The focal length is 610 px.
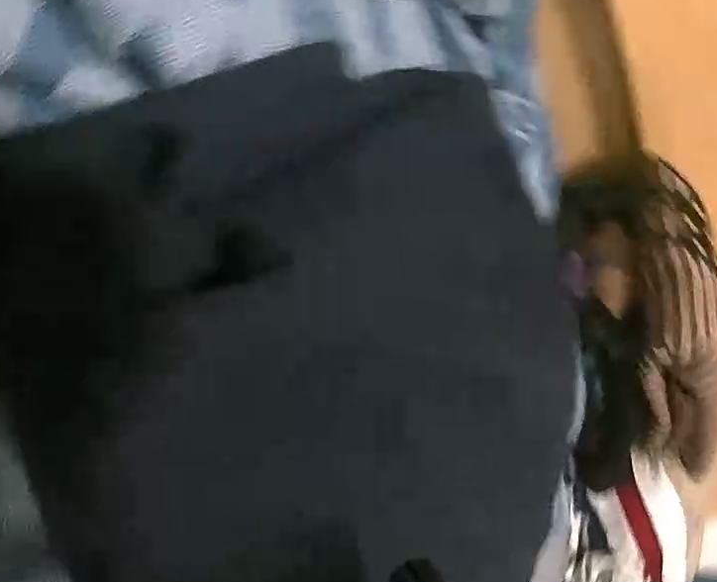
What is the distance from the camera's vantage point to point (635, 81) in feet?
1.53

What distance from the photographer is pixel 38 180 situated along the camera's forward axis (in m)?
0.10

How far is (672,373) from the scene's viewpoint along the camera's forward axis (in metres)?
0.44

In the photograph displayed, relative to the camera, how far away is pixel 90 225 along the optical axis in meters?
0.10

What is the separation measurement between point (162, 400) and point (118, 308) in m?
0.02

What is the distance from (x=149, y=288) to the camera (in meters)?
0.11

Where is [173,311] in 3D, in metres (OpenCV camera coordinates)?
(-0.034, 0.003, 0.110)

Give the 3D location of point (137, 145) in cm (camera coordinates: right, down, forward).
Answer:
(-4.3, -3.1, 11.6)

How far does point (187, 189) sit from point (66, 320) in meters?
0.04

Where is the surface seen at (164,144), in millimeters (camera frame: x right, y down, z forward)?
(-39, -32, 122)

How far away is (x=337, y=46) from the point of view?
7.38 inches

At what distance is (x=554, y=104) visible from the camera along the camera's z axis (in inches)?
20.50

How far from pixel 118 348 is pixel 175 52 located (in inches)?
2.84

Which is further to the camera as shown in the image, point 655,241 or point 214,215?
point 655,241

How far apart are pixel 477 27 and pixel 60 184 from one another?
0.29 meters

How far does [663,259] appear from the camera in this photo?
0.46m

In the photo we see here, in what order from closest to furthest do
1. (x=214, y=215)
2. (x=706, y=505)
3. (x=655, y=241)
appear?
(x=214, y=215) < (x=655, y=241) < (x=706, y=505)

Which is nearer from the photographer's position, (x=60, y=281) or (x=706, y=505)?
(x=60, y=281)

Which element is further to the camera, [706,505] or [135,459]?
[706,505]

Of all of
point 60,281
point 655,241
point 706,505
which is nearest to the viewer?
point 60,281

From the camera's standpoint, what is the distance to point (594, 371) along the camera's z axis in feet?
1.59

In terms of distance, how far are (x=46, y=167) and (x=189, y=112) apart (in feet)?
0.14
